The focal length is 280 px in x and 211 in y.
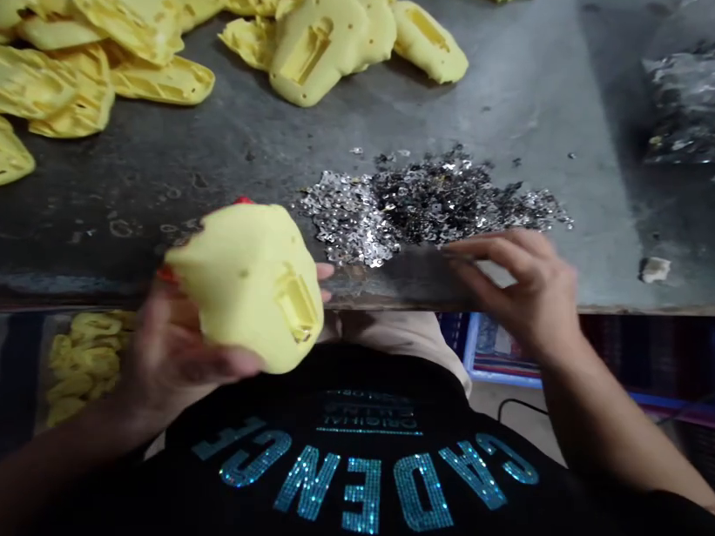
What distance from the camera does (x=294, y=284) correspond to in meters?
0.15

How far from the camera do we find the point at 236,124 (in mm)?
286

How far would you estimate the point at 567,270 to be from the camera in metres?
0.23

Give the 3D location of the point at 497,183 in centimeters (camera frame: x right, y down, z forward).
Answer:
(15.4, -12.2, 30.2)

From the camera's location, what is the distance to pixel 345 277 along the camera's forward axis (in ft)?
0.83

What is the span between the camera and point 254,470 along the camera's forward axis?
13.7cm

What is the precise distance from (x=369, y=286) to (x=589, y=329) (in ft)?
2.95

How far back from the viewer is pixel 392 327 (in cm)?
37.7

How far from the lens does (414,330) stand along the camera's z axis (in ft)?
1.25

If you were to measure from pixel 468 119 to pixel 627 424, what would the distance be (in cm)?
42.0

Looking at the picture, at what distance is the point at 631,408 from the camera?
211 mm

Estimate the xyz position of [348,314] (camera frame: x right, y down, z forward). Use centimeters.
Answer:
(-1.1, 8.8, 39.7)

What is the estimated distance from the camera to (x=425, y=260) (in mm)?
269

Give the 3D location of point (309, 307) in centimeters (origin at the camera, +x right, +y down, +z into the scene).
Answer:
(-2.7, 3.0, 16.0)
